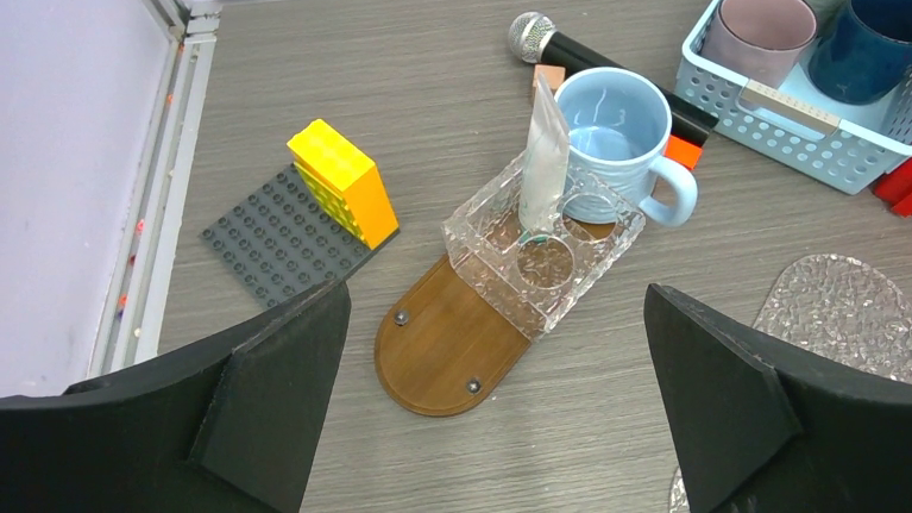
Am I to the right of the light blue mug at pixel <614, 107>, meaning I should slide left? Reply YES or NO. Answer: NO
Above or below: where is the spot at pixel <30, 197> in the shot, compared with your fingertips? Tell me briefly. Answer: In the shot, the spot at pixel <30, 197> is above the fingertips.
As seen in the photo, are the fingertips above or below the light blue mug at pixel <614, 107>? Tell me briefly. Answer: In the photo, the fingertips are below the light blue mug at pixel <614, 107>.
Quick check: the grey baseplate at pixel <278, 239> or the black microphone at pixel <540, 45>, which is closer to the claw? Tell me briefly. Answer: The grey baseplate sits closer.
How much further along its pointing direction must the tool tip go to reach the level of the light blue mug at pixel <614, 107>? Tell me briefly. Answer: I'd say 27.6 cm.
